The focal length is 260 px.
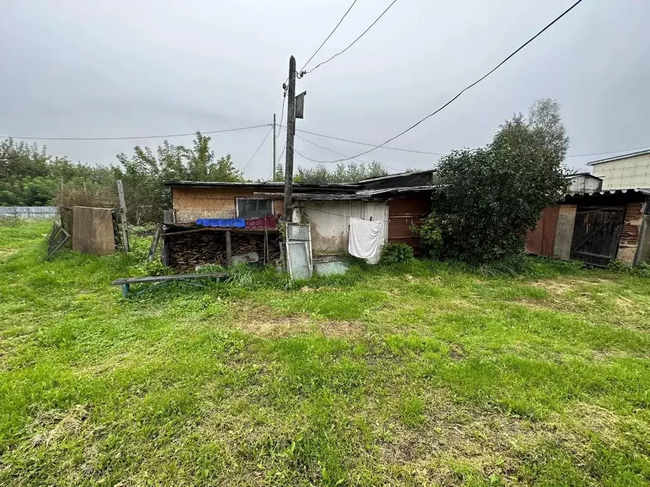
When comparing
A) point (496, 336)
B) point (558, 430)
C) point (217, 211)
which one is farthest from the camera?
point (217, 211)

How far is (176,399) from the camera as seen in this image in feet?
8.36

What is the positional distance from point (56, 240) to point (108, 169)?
1026 inches

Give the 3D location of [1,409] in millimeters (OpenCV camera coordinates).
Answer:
(-2925, 1498, 2369)

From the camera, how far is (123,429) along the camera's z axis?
2232 mm

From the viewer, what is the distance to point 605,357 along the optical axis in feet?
11.2

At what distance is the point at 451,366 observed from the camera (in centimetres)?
313

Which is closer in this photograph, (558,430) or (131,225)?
(558,430)

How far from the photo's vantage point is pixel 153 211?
50.4 ft

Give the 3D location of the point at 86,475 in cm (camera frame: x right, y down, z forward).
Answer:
(-171, 166, 188)

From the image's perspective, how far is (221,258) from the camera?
7.59 metres

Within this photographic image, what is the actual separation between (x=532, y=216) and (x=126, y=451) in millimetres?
9464

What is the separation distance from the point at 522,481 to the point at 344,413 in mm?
1368

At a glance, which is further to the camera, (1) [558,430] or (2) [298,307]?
(2) [298,307]

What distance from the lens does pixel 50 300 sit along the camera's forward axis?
4.94m

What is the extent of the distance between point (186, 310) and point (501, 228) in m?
8.08

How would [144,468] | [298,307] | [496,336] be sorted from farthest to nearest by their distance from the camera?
1. [298,307]
2. [496,336]
3. [144,468]

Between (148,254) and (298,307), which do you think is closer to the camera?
(298,307)

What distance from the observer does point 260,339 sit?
3.74m

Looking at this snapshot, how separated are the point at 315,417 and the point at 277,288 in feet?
12.4

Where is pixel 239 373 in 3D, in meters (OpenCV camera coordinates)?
(-0.98, 1.49, 3.00)

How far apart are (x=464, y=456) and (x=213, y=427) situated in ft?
6.83

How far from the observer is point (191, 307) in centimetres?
479
